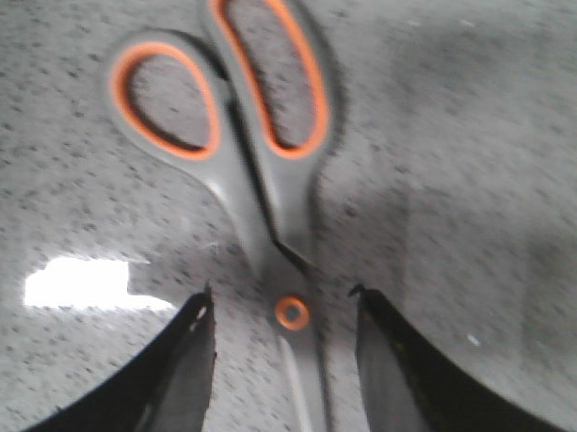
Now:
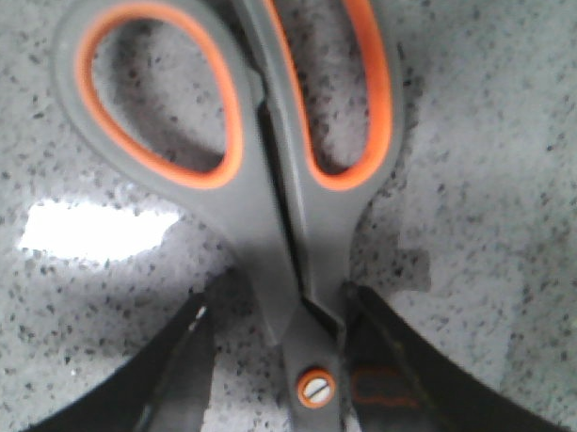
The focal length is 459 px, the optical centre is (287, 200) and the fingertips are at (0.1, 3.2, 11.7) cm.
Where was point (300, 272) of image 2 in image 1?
[269, 219]
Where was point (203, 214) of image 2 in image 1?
[199, 178]
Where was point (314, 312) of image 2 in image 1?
[285, 251]
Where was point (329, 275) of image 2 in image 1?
[293, 220]
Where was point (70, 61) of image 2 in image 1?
[107, 82]
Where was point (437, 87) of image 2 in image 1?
[359, 72]
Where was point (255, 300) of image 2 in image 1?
[242, 242]
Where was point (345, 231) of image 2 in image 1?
[303, 185]
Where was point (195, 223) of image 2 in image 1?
[193, 186]
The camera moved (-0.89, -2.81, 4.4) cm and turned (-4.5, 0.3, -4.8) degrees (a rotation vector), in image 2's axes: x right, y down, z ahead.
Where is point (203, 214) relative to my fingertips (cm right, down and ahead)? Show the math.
In image 1: (199, 178)
Lens distortion: small
Without the rotation = (199, 178) rotated by (4.5, -0.3, 4.8) degrees = (200, 134)
Parallax in y = 134 − 214 = -80 px
Pixels from centre = 134 − 200 = -66 px
Depth = (focal length × move down − pixels from centre × move ahead) ÷ parallax = (459 × (-2.81) − (-66) × 4.4) ÷ (-80) = (-1289.79 − (-290.4)) ÷ (-80) = -999.39 ÷ (-80) = 12.5 cm
Right of the camera = (x − centre x) × depth ÷ focal length = (203 − 287) × 12.5 ÷ 459 = -2.3 cm
Down from the camera = (y − centre y) × depth ÷ focal length = (214 − 200) × 12.5 ÷ 459 = 0.4 cm
Offset = (right, down, depth) − fingertips = (-2.3, 0.4, 12.5) − (0.1, 3.2, 11.7) = (-2.4, -2.8, 0.8) cm
If I closed now, would that point be between the fingertips? no
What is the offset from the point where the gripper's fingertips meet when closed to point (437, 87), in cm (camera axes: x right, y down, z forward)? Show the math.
In image 1: (359, 72)
Lens distortion: small
Without the rotation = (359, 72) rotated by (4.5, -0.3, 4.8) degrees = (371, 39)
Parallax in x = 371 − 437 = -66 px
Pixels from centre = 371 − 287 = 84 px
Depth = (focal length × move right − pixels from centre × move ahead) ÷ parallax = (459 × (-0.89) − 84 × 4.4) ÷ (-66) = (-408.51 − 369.6) ÷ (-66) = -778.11 ÷ (-66) = 11.8 cm
Right of the camera = (x − centre x) × depth ÷ focal length = (437 − 287) × 11.8 ÷ 459 = 3.9 cm
Down from the camera = (y − centre y) × depth ÷ focal length = (87 − 200) × 11.8 ÷ 459 = -2.9 cm
Offset = (right, down, depth) − fingertips = (3.9, -2.9, 11.8) − (0.1, 3.2, 11.7) = (3.8, -6.1, 0.1) cm
If I closed now, would that point be between the fingertips? no
